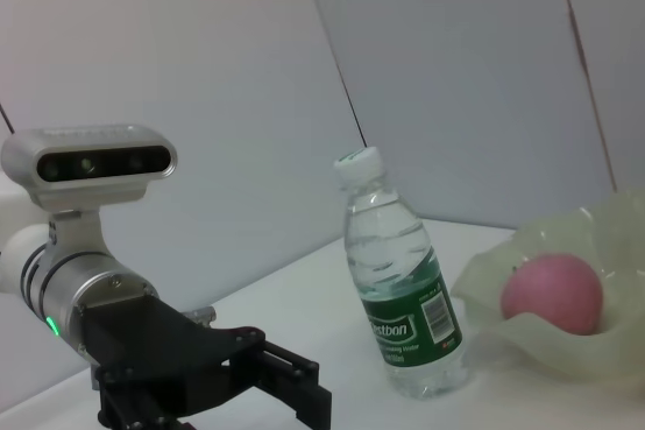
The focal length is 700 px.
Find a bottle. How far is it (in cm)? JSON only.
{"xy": [403, 300], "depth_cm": 47.7}
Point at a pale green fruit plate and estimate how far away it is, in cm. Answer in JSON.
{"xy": [609, 351], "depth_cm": 41.4}
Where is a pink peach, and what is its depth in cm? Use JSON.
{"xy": [553, 293], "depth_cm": 47.9}
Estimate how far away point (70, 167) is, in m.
0.360
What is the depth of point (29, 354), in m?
0.825
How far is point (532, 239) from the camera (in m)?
0.574
